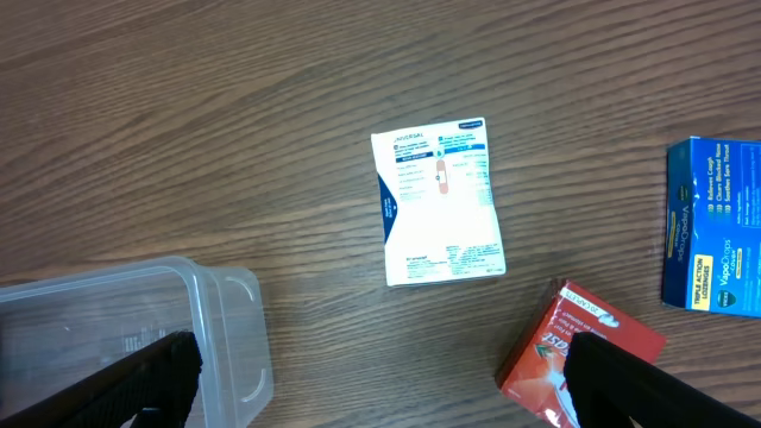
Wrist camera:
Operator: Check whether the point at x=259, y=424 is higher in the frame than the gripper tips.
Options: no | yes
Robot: no
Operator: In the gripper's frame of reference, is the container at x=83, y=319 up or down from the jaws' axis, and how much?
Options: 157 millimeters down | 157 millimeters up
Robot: 157 millimeters down
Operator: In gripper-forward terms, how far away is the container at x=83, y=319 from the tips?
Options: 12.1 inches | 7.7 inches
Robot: 7.7 inches
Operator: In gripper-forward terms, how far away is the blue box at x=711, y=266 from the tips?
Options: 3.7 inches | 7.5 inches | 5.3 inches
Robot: 5.3 inches
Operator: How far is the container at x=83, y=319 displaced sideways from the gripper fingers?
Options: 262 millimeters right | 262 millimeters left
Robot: 262 millimeters left
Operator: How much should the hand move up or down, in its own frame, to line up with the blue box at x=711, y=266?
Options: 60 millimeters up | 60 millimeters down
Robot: 60 millimeters down
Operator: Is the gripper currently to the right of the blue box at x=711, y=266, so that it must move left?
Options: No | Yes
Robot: No
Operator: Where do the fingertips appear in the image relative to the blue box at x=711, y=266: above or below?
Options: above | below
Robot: below
